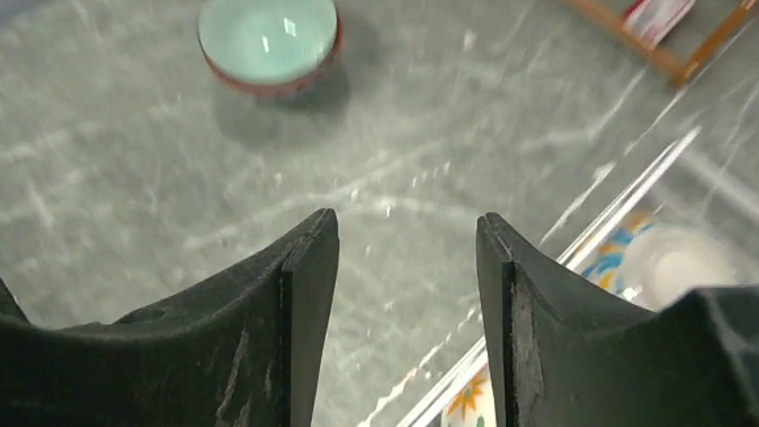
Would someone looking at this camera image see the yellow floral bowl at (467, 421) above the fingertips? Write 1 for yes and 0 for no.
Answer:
0.
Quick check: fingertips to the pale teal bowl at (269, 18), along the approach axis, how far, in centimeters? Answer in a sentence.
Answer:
The fingertips would come level with the pale teal bowl at (269, 18) after a forward move of 30.0 cm.
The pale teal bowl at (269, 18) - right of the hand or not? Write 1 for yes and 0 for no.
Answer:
0
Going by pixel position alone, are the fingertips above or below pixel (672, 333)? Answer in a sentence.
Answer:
The fingertips appear above pixel (672, 333) in the frame.
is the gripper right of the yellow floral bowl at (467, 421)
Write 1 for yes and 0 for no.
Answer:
0
